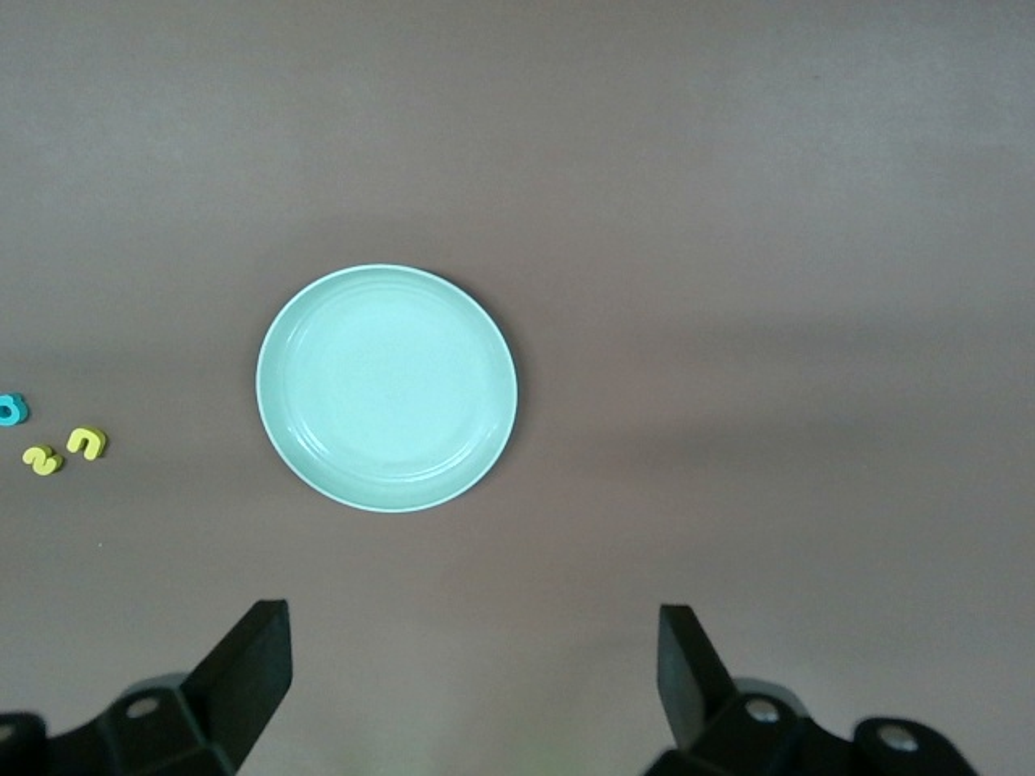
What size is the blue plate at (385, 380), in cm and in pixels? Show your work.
Physical span ≈ 19.9 cm
Edges: (257, 388), (516, 388)
Span in the image = 516 - 257 = 259 px
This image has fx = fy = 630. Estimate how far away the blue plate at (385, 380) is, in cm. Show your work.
Distance = focal length · physical span / span in the image = 630 · 19.9 / 259 = 48.4 cm
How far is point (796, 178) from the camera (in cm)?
46.9
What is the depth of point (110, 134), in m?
0.447
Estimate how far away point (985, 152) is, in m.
0.468
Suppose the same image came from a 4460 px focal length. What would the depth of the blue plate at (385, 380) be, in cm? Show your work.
Distance = focal length · physical span / span in the image = 4460 · 19.9 / 259 = 342.7 cm
